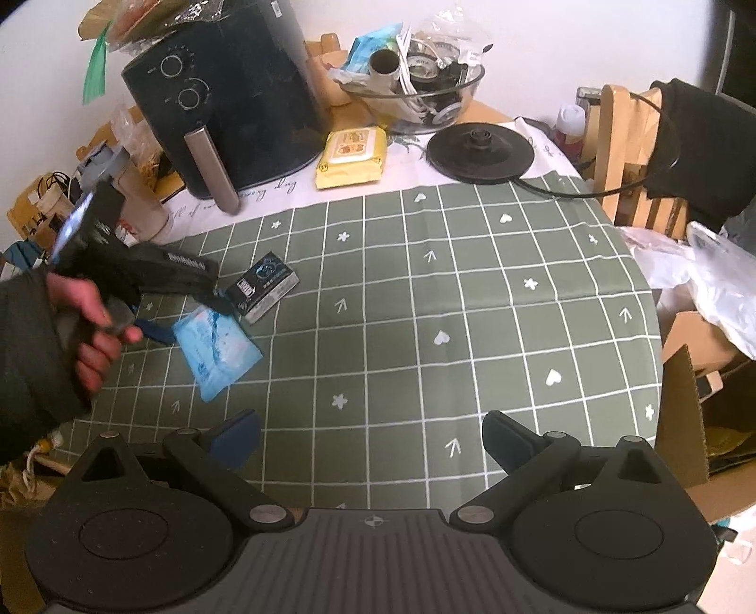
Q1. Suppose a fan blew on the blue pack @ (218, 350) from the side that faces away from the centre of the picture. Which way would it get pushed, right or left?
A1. right

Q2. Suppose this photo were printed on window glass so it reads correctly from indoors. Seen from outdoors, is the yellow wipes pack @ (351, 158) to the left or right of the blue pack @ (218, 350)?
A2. left

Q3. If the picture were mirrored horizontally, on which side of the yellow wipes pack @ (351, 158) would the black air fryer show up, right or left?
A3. right

